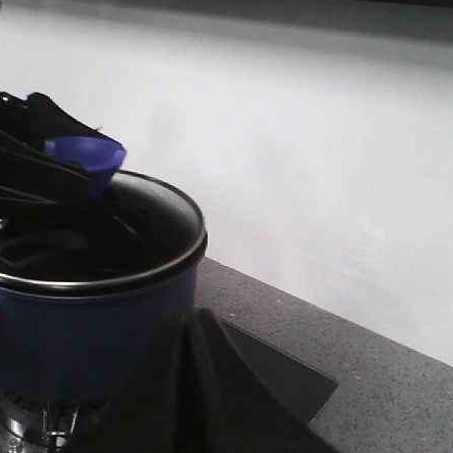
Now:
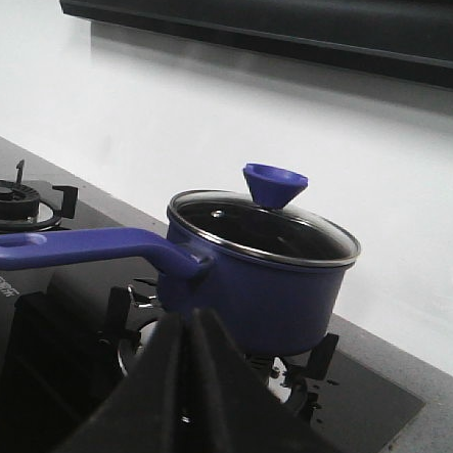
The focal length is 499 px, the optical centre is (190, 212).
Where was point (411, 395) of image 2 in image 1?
[321, 375]
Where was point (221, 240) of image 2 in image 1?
[3, 277]
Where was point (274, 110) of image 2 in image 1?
[151, 49]
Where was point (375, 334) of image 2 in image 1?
[294, 295]
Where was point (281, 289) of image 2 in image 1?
[92, 327]
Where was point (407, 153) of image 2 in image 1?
[299, 85]
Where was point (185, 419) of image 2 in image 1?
on the gripper
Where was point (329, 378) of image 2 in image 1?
hidden
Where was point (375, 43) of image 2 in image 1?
out of view
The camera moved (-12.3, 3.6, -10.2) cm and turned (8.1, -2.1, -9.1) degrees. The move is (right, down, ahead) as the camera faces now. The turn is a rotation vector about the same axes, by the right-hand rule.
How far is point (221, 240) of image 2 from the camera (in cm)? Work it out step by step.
Match in image 1: (3, 277)
Lens distortion: small
With the camera's turn undone = (3, 277) rotated by (-8.1, 2.1, 9.1) degrees = (6, 319)
Parallax in x = 6 - 221 = -215 px
Pixels from centre = 6 - 190 = -184 px
Depth = (focal length * move right - pixels from centre * move ahead) / parallax = (499 * (-12.3) - (-184) * (-10.2)) / (-215) = (-6137.7 - 1876.8) / (-215) = -8014.5 / (-215) = 37.3 cm
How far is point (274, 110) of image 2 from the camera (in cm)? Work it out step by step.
Match in image 1: (151, 49)
Lens distortion: small
With the camera's turn undone = (151, 49) rotated by (-8.1, 2.1, 9.1) degrees = (190, 122)
Parallax in x = 190 - 274 = -84 px
Pixels from centre = 190 - 190 = 0 px
Depth = (focal length * move right - pixels from centre * move ahead) / parallax = (499 * (-12.3) - 0 * (-10.2)) / (-84) = (-6137.7 - 0) / (-84) = -6137.7 / (-84) = 73.1 cm
